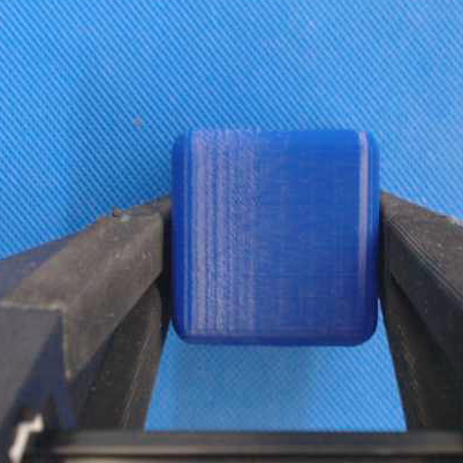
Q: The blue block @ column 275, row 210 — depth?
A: around 133 mm
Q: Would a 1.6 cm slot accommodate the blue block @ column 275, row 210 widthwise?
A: no
